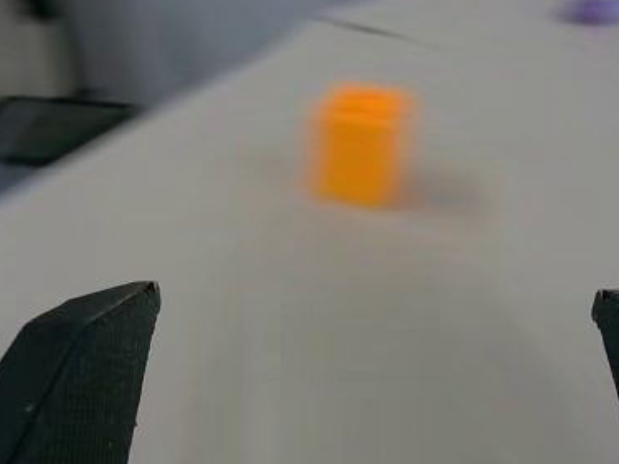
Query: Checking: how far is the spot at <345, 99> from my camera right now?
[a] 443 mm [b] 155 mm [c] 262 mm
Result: c
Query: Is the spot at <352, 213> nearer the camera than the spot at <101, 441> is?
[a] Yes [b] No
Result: b
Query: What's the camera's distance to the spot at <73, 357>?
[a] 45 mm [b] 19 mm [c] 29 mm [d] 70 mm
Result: d
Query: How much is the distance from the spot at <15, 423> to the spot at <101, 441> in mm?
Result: 17 mm
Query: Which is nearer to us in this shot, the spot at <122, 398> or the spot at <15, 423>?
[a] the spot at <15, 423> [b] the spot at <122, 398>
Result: a
